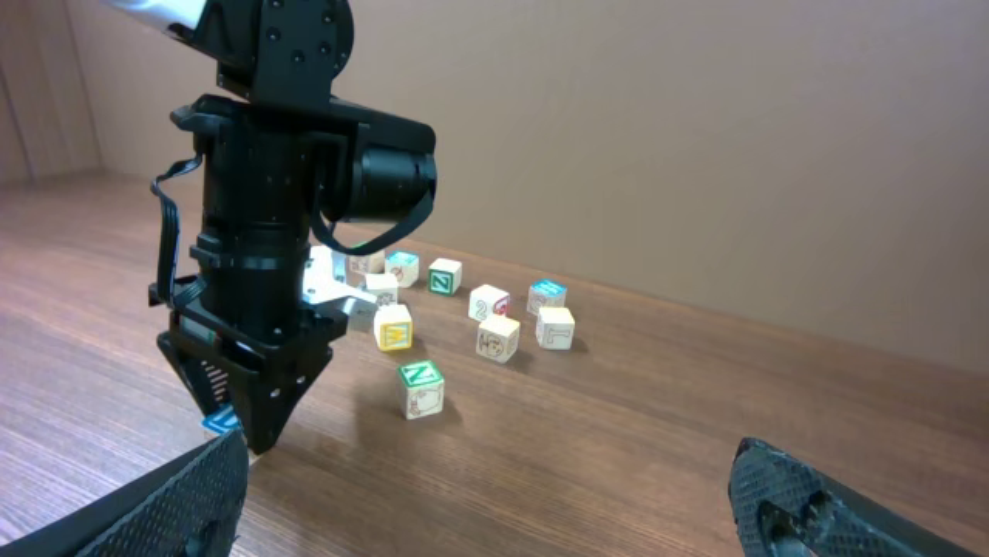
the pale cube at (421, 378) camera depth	37.6cm
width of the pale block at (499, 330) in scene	3.7cm
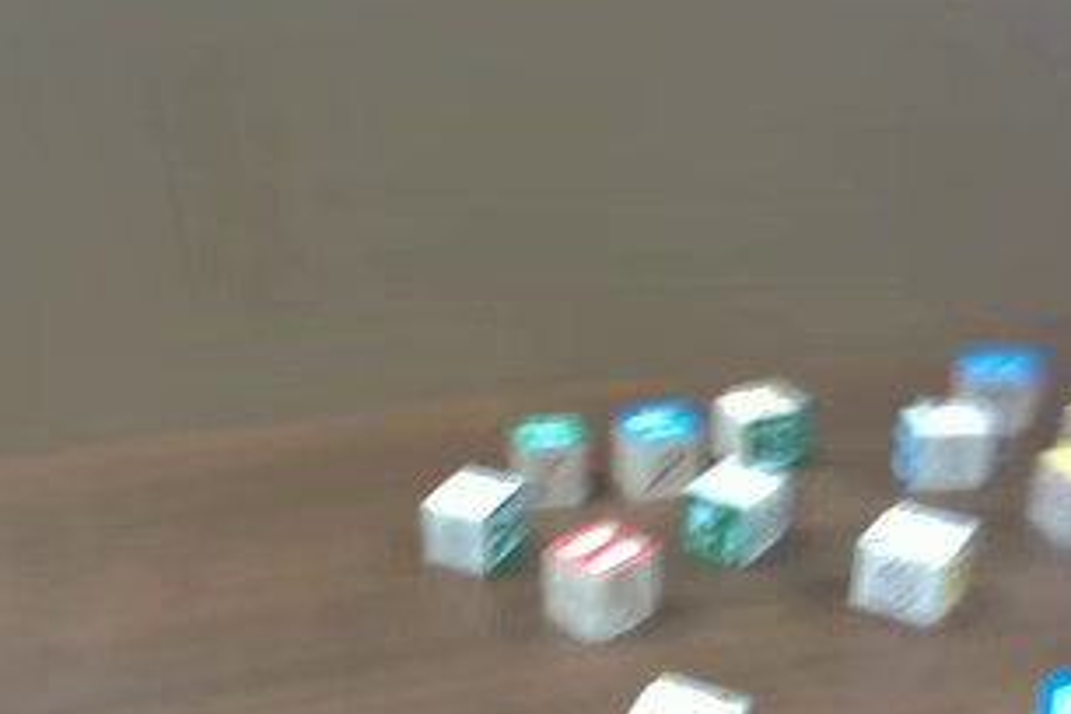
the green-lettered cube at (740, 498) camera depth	45.2cm
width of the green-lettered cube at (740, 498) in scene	4.2cm
